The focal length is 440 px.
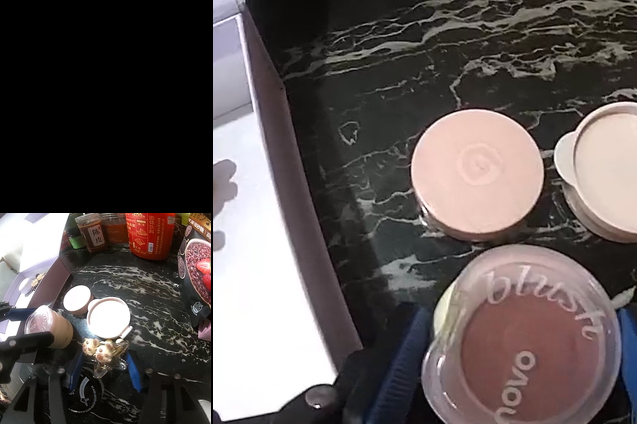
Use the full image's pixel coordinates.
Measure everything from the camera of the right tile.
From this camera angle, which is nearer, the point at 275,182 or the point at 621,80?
the point at 275,182

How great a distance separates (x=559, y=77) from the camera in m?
0.199

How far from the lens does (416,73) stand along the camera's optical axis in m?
0.201

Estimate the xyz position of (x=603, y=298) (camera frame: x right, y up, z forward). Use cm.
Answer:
(4.8, -2.4, 11.3)

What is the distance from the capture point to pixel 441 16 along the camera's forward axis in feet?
0.692

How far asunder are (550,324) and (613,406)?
8.0 centimetres

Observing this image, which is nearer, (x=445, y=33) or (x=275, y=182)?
(x=275, y=182)

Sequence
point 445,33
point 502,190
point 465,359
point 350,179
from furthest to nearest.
point 445,33 → point 350,179 → point 502,190 → point 465,359

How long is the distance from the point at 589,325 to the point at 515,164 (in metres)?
0.073

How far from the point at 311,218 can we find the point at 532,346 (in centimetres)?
9.9

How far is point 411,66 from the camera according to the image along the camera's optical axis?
7.96 inches

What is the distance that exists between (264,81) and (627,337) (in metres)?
0.148

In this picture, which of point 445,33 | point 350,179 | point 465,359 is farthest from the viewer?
point 445,33

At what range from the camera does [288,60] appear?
8.08 inches

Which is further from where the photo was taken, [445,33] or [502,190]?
[445,33]

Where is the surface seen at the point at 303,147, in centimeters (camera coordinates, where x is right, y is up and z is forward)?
(-5.5, 2.8, 19.1)

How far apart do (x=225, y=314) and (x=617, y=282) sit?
0.542 ft

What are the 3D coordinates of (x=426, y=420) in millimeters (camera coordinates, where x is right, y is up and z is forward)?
(-3, -81, 158)

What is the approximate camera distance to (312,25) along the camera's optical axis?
0.211m

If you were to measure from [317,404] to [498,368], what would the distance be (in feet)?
0.161

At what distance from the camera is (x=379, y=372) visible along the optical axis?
92 mm

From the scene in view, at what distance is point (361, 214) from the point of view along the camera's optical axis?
18.2cm

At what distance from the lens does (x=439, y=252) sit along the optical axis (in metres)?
0.177
